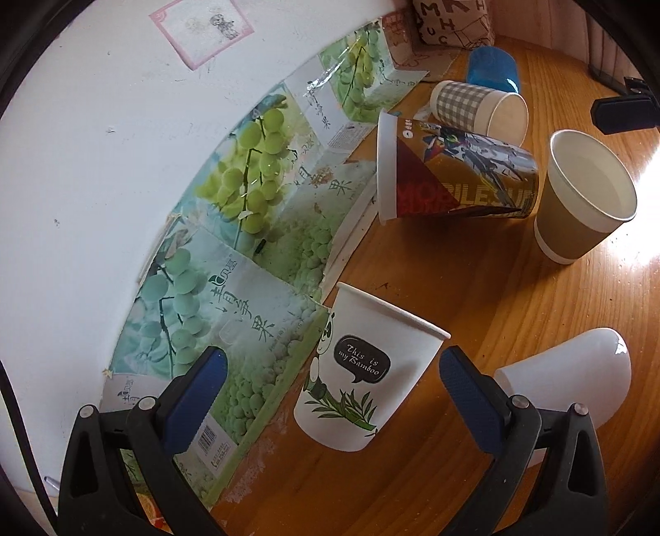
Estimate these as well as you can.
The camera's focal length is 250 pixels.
(1) Between the spot at (250, 425) and the spot at (385, 160), which is nearer the lens?
Solution: spot at (385, 160)
(2) Is it the spot at (369, 216) or the spot at (154, 168) that's farther from the camera?
Solution: spot at (369, 216)
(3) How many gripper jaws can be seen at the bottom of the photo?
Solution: Two
(4) Given the wooden table at (474, 297) and the robot-print cup at (454, 173), return the one farther from the camera.
Solution: wooden table
(5) At what distance from the camera does the checked cup at (479, 107) appear (centimetres)?
Solution: 14.9
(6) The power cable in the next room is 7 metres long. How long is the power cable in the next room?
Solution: 7 metres
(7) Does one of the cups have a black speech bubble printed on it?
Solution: Yes, it does
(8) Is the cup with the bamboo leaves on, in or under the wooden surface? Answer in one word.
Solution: On
